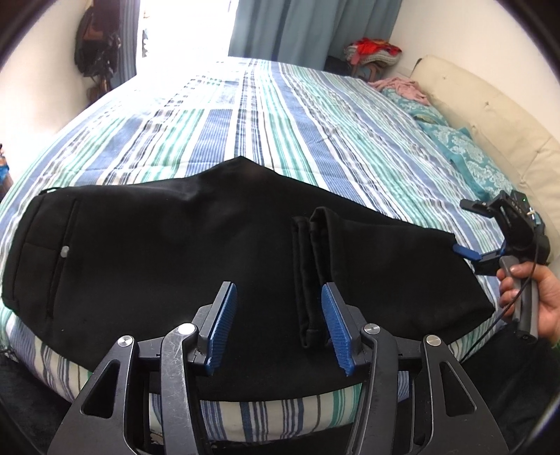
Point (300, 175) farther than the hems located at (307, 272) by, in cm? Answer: 13.6 cm
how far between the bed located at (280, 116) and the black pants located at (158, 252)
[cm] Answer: 44.3 cm
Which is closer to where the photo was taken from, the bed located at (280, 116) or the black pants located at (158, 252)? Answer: the black pants
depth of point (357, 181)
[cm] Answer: 35.7 cm
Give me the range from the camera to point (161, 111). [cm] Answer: 41.2 cm
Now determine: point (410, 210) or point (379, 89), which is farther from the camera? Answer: point (379, 89)
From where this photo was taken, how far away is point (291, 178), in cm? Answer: 25.1 cm
